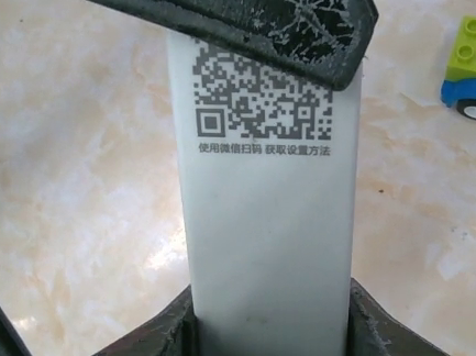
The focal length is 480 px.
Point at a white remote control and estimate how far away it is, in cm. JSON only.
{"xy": [266, 129], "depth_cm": 9.0}
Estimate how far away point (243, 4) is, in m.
0.071
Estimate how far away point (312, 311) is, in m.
0.110
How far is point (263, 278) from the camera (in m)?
0.106
